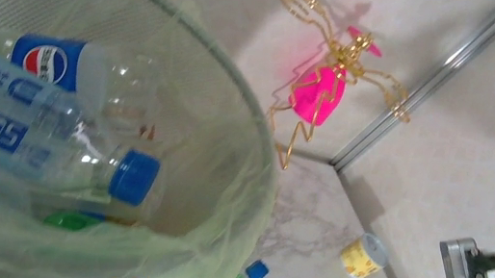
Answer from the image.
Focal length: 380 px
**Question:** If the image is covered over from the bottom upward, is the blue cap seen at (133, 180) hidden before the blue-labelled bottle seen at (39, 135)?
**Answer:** yes

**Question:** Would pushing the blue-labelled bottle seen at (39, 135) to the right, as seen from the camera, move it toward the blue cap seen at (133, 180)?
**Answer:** yes

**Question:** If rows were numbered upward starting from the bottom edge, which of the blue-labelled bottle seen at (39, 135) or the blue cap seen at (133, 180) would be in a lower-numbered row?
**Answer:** the blue cap

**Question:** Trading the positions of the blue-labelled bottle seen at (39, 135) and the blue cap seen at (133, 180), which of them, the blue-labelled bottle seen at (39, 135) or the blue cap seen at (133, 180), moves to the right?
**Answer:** the blue-labelled bottle

